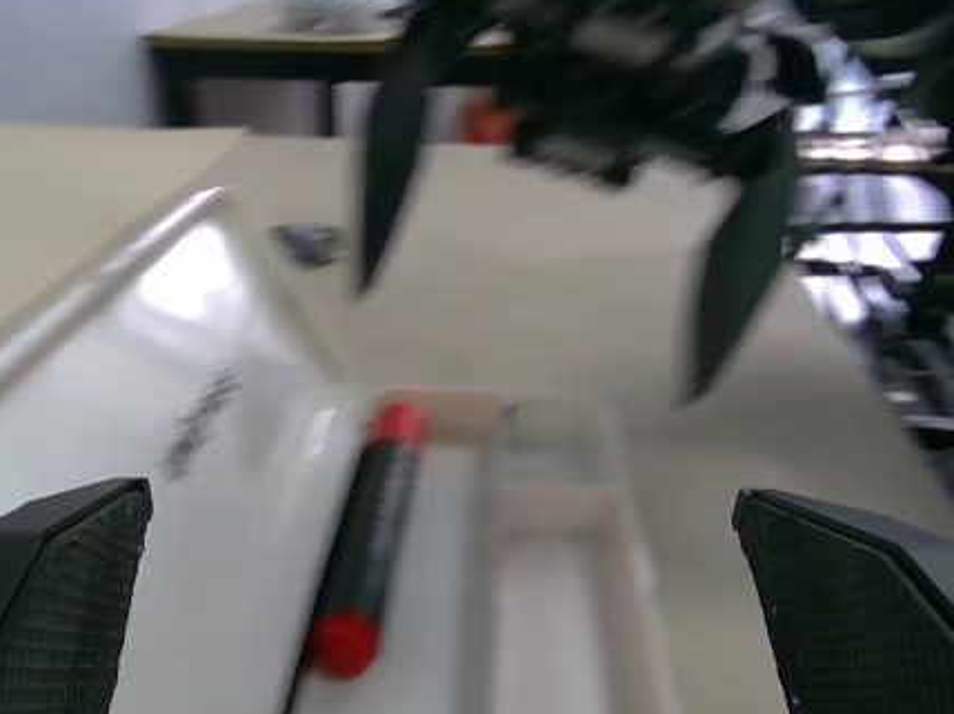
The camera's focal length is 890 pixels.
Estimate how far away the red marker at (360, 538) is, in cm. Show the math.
Actual span ≈ 1.9 cm
Endpoints: (338, 533), (399, 547)
Apparent span = √((399 - 338)² + (547 - 533)²) = 63 px
Distance from the camera = focal length × actual span / apparent span = 890 × 1.9 / 63 = 26.8 cm
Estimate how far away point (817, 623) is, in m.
0.085
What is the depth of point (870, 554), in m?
0.076
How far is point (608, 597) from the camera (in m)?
0.256
